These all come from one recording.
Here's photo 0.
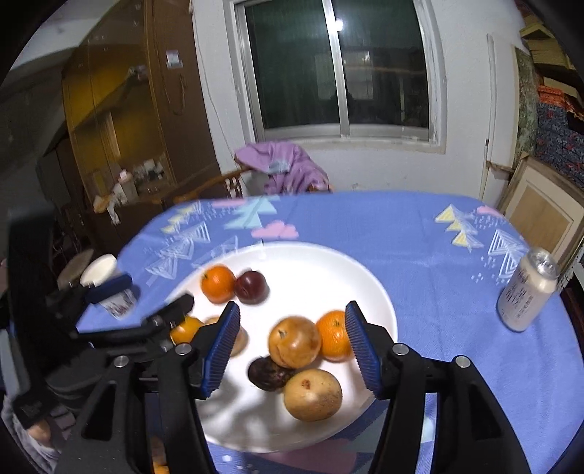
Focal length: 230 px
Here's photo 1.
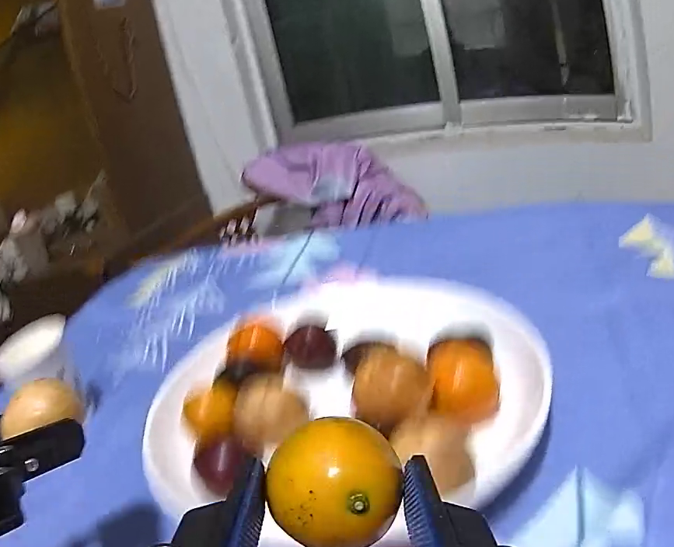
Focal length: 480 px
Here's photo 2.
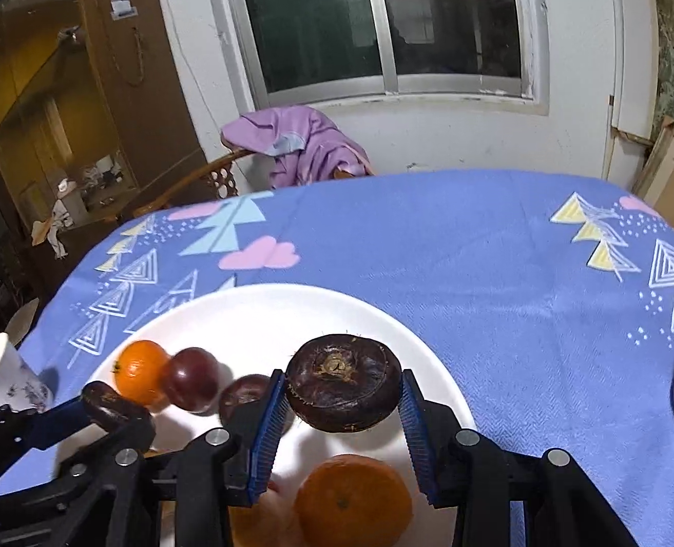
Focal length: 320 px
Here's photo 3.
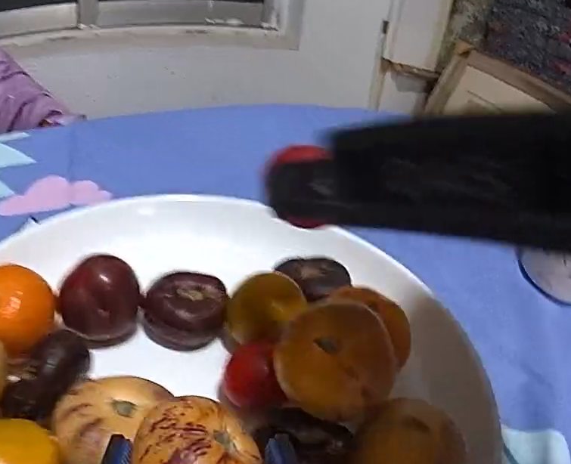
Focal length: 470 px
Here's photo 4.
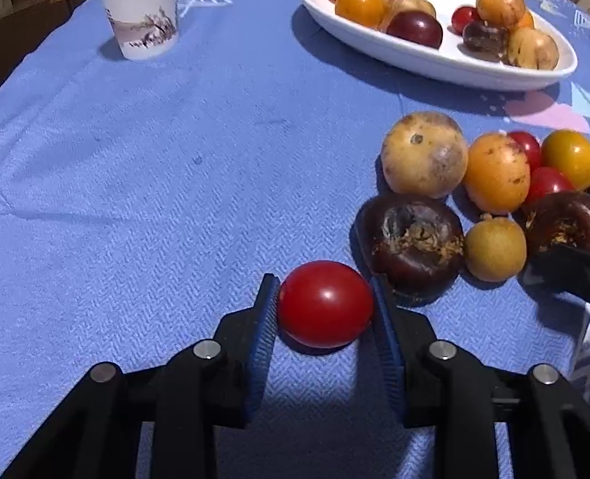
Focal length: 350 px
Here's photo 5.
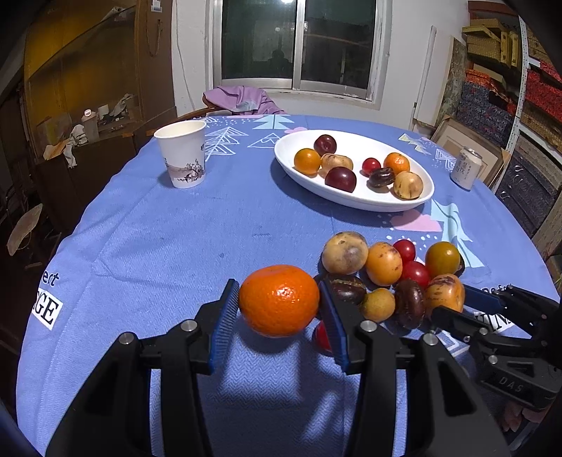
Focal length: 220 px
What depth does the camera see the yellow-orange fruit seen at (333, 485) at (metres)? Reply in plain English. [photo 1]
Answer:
Looking through the camera, the yellow-orange fruit seen at (333, 485) is about 0.108 m away.
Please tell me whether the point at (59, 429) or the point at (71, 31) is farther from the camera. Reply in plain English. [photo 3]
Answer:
Of the pair the point at (59, 429) and the point at (71, 31), the one farther out is the point at (71, 31).
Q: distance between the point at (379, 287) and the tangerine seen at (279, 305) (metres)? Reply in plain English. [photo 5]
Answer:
The real-world distance between the point at (379, 287) and the tangerine seen at (279, 305) is approximately 0.125 m.
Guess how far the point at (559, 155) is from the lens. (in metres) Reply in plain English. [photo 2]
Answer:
Looking through the camera, the point at (559, 155) is about 0.939 m away.
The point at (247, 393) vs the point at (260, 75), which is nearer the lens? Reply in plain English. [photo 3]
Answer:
Between the point at (247, 393) and the point at (260, 75), the one more in the foreground is the point at (247, 393).
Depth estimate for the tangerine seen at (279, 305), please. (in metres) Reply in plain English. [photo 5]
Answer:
The camera is separated from the tangerine seen at (279, 305) by 0.099 m.
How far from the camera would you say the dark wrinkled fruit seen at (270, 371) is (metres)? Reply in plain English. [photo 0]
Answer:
The dark wrinkled fruit seen at (270, 371) lies at roughly 0.164 m from the camera.
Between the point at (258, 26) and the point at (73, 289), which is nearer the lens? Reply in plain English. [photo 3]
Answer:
Of the point at (73, 289) and the point at (258, 26), the lower depth value goes to the point at (73, 289).
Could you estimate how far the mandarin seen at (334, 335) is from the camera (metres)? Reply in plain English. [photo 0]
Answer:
The mandarin seen at (334, 335) sits 0.177 m from the camera.
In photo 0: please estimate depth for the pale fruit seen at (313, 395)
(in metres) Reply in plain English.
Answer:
Along the camera's viewing axis, the pale fruit seen at (313, 395) is 0.136 m out.
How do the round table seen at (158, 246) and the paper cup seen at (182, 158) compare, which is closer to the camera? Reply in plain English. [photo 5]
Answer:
The nearer to the camera, of the round table seen at (158, 246) and the paper cup seen at (182, 158), is the round table.
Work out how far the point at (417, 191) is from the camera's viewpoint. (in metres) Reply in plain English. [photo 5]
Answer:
Relative to the camera, the point at (417, 191) sits at a depth of 0.248 m.
